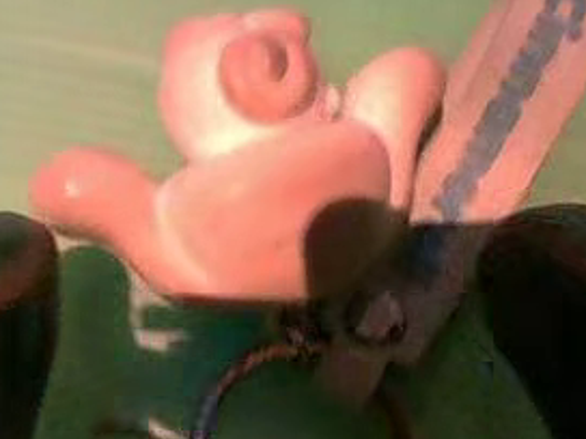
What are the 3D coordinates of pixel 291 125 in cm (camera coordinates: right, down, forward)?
(0.0, -1.0, 9.7)

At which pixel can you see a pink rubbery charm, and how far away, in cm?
(242, 166), 9.4 cm

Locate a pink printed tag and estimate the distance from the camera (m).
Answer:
(511, 87), 0.109 m

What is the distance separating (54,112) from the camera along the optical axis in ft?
0.400

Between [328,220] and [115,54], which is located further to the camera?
[115,54]

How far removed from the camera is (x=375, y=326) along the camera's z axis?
107mm

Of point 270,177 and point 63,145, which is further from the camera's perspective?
point 63,145

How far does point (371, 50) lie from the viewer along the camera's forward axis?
0.418 feet

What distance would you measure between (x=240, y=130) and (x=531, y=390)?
4.3 centimetres

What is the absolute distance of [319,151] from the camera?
9.6 cm

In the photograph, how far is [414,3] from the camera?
13.1cm

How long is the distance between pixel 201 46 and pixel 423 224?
0.113ft

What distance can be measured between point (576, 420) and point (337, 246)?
0.098ft

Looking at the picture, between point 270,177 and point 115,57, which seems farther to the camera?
point 115,57

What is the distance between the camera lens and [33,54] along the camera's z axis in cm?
12.5

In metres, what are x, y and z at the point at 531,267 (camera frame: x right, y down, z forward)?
(0.025, 0.005, 0.096)

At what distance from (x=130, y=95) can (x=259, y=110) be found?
3.4 cm

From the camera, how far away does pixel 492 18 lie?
11.3cm

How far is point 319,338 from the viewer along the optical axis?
0.109 m
